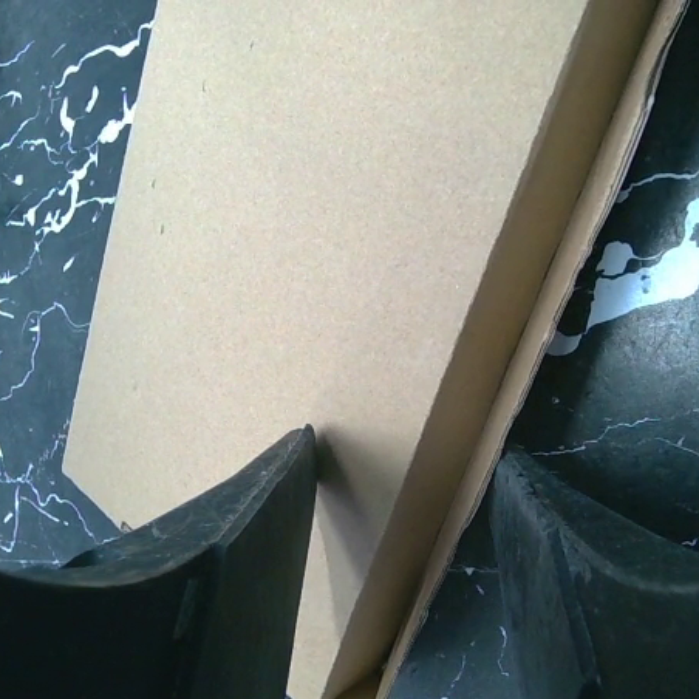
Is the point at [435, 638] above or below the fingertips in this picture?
Below.

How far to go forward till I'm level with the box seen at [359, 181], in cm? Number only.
4

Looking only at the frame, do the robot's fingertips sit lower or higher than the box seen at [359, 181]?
Lower.

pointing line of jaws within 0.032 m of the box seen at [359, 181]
No.

